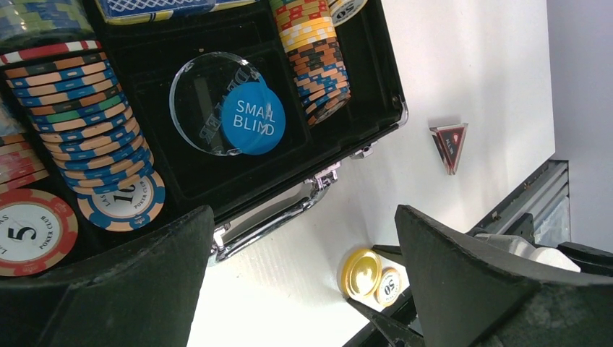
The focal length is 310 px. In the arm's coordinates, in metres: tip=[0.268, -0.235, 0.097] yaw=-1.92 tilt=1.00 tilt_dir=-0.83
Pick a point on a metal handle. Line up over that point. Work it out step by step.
Metal handle: at (251, 231)
Going straight down, the gripper lands at: (255, 200)
Offset right in the picture ≈ 0.011 m
Offset up in the picture ≈ -0.026 m
Picture right, in the arm's axes = (cos(yaw), sin(yaw)) = (cos(-1.92), sin(-1.92)) = (-0.342, -0.940)
Picture up, in the arm's axes = (-sin(yaw), cos(yaw)) = (0.940, -0.342)
Move = offset right · picture right + offset up · picture up = 0.011 · (-0.342, -0.940) + (-0.026) · (0.940, -0.342) = (-0.028, -0.001) m
New position = tip + move = (0.268, -0.235) + (-0.028, -0.001) = (0.240, -0.236) m
Distance to move = √((-0.028)² + (-0.001)²) = 0.028 m
Already lined up (within 0.02 m)? 0.028 ≥ 0.02, so no
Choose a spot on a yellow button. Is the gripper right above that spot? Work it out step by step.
Yellow button: at (361, 276)
Going straight down, the gripper lands at: (255, 200)
Offset right in the picture ≈ 0.127 m
Offset up in the picture ≈ -0.086 m
Picture right, in the arm's axes = (cos(yaw), sin(yaw)) = (cos(-1.92), sin(-1.92)) = (-0.342, -0.940)
Picture up, in the arm's axes = (-sin(yaw), cos(yaw)) = (0.940, -0.342)
Move = offset right · picture right + offset up · picture up = 0.127 · (-0.342, -0.940) + (-0.086) · (0.940, -0.342) = (-0.124, -0.090) m
New position = tip + move = (0.268, -0.235) + (-0.124, -0.090) = (0.144, -0.325) m
Distance to move = √((-0.124)² + (-0.090)²) = 0.153 m
Lined up (within 0.02 m)? 0.153 ≥ 0.02, so no
